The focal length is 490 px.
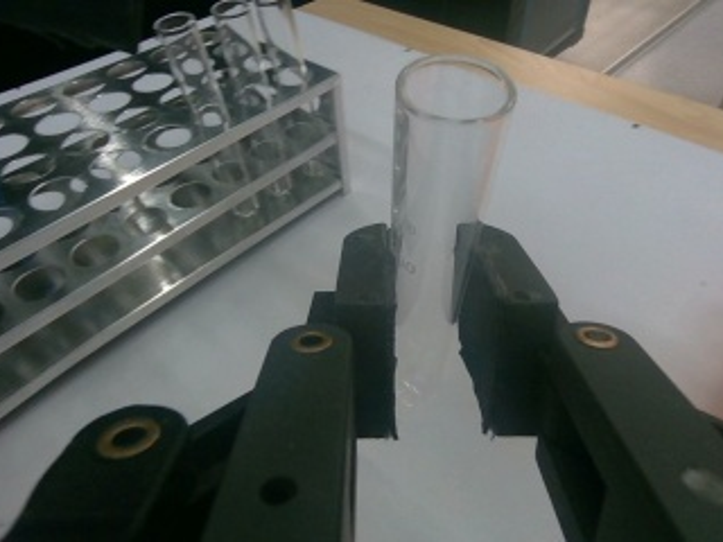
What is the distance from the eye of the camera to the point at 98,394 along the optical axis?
0.694ft

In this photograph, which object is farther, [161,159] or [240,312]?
[240,312]

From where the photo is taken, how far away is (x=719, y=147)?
1.107 feet

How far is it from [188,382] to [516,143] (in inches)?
9.61

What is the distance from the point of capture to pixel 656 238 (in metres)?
0.252

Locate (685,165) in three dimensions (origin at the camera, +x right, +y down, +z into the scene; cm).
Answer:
(20.2, -6.6, 29.2)

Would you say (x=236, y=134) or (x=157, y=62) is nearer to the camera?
(x=236, y=134)

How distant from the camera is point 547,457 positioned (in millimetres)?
77

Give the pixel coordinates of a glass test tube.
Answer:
(443,213)

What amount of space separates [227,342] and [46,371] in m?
0.070

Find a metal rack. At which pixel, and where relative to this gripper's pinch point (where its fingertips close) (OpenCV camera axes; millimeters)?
(82, 213), offset (-115, -27, 70)

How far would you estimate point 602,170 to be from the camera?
294 millimetres

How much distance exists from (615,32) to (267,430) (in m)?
2.465

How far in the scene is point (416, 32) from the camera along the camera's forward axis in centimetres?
49.3

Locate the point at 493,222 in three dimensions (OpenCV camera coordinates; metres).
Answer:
(0.073, -0.027, 0.268)

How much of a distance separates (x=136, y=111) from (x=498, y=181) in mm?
196

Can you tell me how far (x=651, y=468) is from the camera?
0.156 ft

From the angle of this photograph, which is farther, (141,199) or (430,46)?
(430,46)

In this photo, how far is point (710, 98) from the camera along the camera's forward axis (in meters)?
1.632
